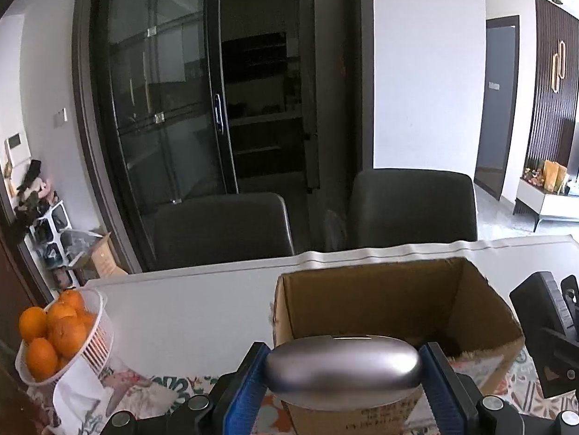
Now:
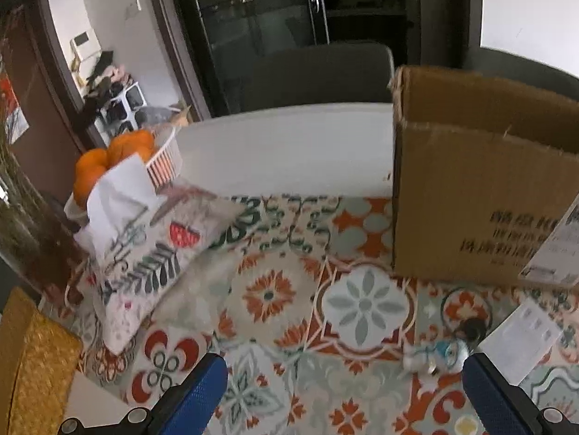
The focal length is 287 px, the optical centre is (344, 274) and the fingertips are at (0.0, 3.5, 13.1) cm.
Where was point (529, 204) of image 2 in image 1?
[388, 401]
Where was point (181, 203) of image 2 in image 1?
[126, 396]
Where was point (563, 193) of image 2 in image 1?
[414, 389]
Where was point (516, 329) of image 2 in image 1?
out of view
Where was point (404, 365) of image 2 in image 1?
out of view
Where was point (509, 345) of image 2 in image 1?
out of view
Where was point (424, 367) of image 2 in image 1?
out of view
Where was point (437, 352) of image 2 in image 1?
out of view
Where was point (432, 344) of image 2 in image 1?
out of view
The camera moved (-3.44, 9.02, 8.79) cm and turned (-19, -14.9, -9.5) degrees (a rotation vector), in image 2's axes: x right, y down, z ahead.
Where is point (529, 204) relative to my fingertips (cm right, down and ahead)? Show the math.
In image 1: (388, 401)
Lens distortion: too large to triangulate
Estimated depth ≈ 16.1 cm
Right of the camera ≈ 12.6 cm
Down from the camera ≈ -4.8 cm
Offset = (right, down, depth) − fingertips = (12.6, -4.8, 16.1) − (0.0, 3.5, 13.1) = (12.6, -8.3, 3.0) cm
Would closing now pinch that exact spot? no
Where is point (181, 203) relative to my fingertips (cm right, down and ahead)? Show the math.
In image 1: (126, 396)
Lens distortion: too large to triangulate
Estimated depth ≈ 27.7 cm
Right of the camera ≈ -18.4 cm
Down from the camera ≈ -8.0 cm
Offset = (right, down, depth) − fingertips = (-18.4, -8.0, 27.7) − (0.0, 3.5, 13.1) = (-18.4, -11.5, 14.6) cm
Would closing now pinch that exact spot? no
